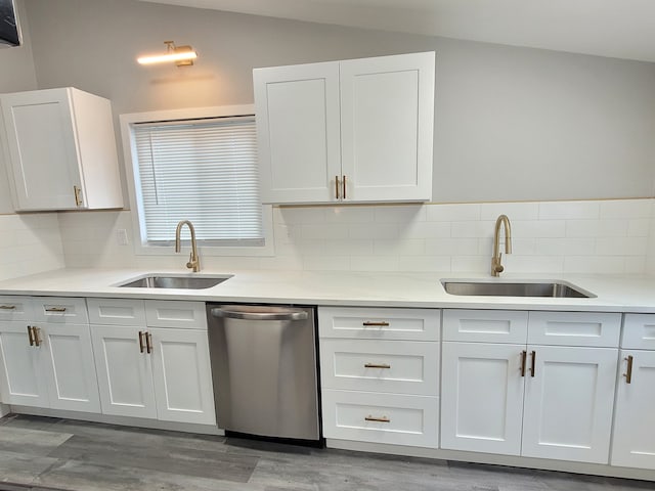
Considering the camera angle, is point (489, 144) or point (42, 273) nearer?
point (489, 144)

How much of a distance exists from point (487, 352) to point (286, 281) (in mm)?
1168

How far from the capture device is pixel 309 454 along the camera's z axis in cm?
185

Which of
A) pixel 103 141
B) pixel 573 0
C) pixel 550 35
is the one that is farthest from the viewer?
pixel 103 141

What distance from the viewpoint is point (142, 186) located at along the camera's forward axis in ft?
8.18

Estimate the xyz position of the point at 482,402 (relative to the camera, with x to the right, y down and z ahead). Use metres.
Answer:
(0.78, 0.79, 1.64)

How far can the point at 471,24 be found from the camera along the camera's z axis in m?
1.83

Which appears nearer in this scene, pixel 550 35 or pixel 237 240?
pixel 550 35

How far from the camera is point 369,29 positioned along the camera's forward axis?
80.3 inches

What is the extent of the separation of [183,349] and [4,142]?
1.90m

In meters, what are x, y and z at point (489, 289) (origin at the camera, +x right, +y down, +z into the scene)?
(1.02, 0.28, 2.06)

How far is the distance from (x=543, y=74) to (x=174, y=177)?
2.54 m

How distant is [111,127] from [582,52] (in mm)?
3096

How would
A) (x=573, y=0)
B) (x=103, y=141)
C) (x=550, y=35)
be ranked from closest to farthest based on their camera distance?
(x=573, y=0), (x=550, y=35), (x=103, y=141)

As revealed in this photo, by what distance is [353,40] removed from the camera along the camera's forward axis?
2.06 m

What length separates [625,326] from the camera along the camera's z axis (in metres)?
1.47

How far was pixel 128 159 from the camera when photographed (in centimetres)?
243

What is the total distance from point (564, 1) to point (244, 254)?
2283 millimetres

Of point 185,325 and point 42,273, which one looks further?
point 42,273

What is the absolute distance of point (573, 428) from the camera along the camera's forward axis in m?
1.58

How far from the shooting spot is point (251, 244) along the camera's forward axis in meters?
2.47

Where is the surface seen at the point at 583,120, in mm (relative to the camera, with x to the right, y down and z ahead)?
(1511, -739, 1923)

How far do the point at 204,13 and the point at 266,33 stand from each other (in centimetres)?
46
